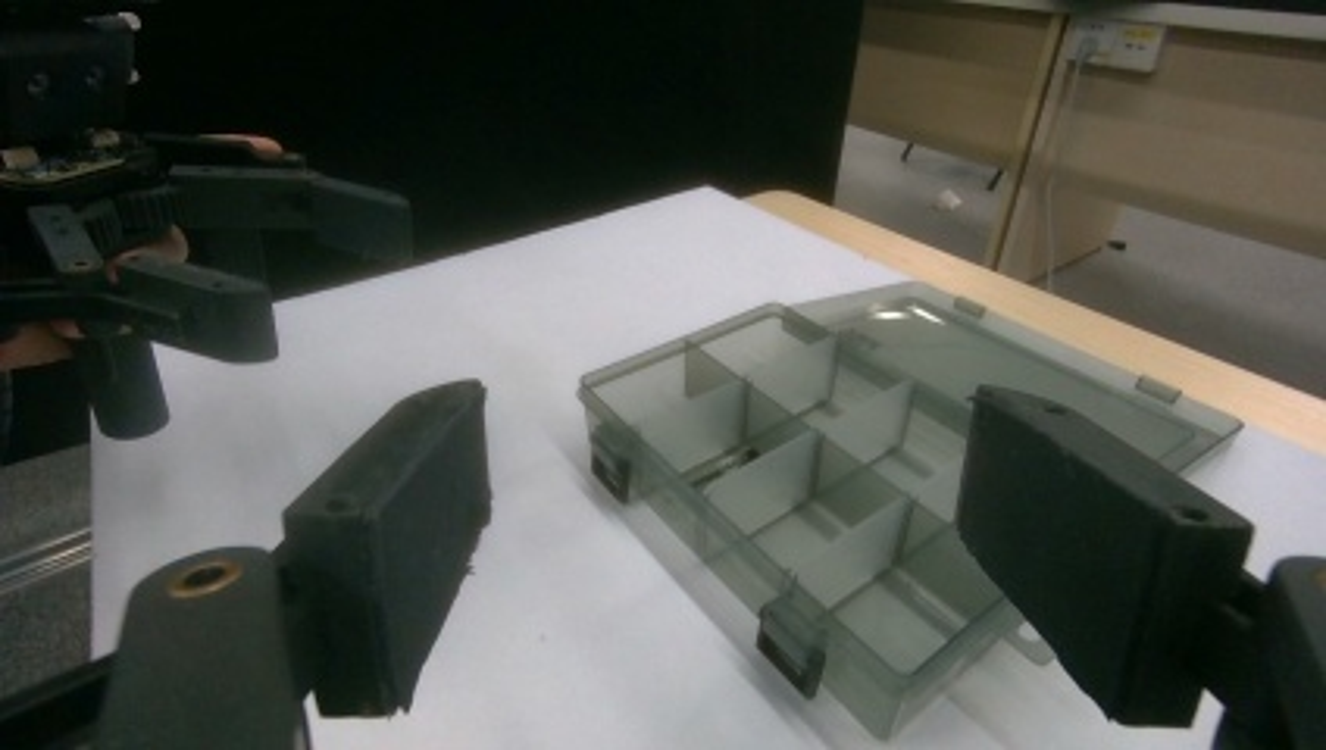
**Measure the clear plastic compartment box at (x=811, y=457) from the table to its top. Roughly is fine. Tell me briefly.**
It stands 44 mm high.

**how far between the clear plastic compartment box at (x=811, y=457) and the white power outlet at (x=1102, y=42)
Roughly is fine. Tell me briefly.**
~1575 mm

